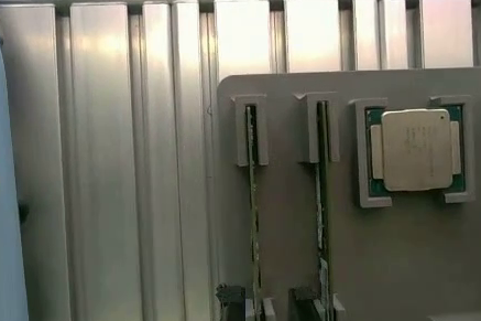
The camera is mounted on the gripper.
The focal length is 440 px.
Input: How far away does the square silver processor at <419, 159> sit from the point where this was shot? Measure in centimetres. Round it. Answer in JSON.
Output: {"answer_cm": 23}
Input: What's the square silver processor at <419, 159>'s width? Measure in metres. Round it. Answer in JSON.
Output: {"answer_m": 0.05}
